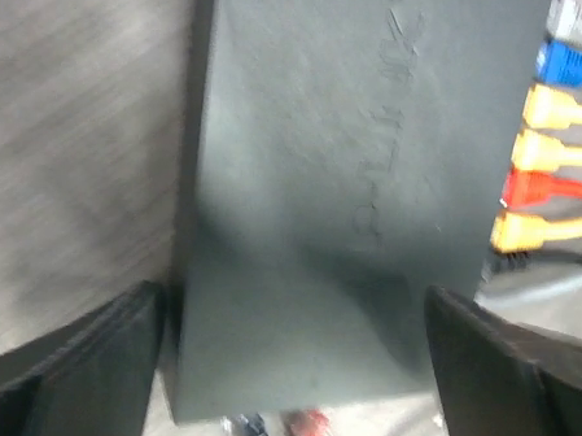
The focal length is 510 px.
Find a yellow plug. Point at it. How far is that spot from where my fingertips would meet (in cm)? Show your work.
Where the fingertips would meet: at (294, 292), depth ≈ 14.9 cm
Yellow plug: at (547, 109), depth ≈ 17.6 cm
Forward = object depth − fingertip depth = 17.6 − 14.9 = 2.7 cm
Right of the fingertips ≈ 8.8 cm
Down from the fingertips ≈ -6.0 cm
Straight-line distance = √(forward² + right² + down²) = √(2.7² + 8.8² + (-6.0)²) = 11.0 cm
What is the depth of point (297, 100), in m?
0.118
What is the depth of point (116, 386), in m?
0.105
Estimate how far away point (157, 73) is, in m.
0.133
